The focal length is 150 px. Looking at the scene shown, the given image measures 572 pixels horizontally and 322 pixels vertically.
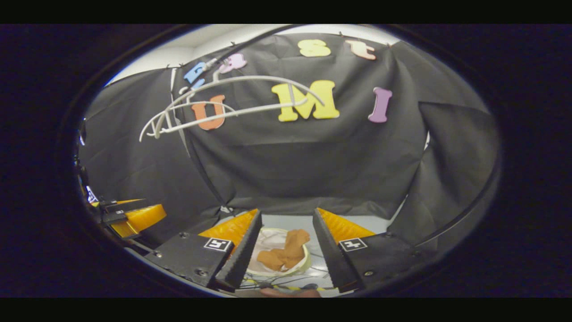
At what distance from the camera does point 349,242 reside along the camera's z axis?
0.238 feet

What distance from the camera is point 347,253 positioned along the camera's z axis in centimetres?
6.2

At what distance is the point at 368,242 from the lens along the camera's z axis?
69mm

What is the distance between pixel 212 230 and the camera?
95 mm
